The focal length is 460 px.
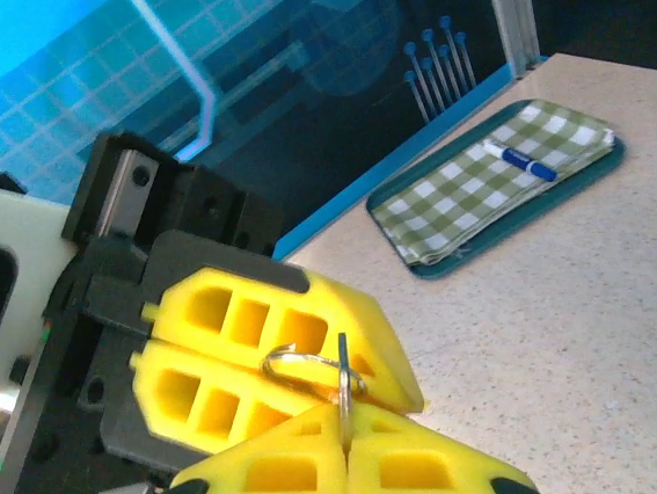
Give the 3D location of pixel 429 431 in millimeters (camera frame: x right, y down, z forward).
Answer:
(17, 32, 77)

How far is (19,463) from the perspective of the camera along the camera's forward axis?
0.353ft

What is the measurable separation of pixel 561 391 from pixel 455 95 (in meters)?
0.58

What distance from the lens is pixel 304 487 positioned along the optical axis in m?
0.07

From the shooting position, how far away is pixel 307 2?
63.8cm

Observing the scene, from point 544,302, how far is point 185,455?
17.94 inches

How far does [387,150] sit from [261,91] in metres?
0.25

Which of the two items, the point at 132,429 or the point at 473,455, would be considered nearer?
the point at 473,455

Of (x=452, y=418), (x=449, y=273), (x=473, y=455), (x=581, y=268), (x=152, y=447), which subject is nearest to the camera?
(x=473, y=455)

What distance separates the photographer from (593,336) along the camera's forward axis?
42.4 cm

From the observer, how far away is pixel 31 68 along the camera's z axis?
54.3cm

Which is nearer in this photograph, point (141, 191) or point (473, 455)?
point (473, 455)

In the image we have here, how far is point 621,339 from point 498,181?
26.9 cm

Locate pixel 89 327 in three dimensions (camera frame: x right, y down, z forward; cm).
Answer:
(-6.0, 2.0, 11.5)

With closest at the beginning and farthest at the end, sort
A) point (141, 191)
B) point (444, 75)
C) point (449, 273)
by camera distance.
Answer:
point (141, 191), point (449, 273), point (444, 75)

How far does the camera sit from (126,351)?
0.357 ft

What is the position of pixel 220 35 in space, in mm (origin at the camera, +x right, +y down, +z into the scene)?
(-143, -281, 611)

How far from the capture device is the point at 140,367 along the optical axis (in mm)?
104

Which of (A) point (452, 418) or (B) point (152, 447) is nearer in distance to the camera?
(B) point (152, 447)

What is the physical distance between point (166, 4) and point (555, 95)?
0.56 meters

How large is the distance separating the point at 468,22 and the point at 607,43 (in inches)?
8.50

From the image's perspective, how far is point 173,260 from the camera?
4.26 inches

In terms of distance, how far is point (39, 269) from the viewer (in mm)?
121
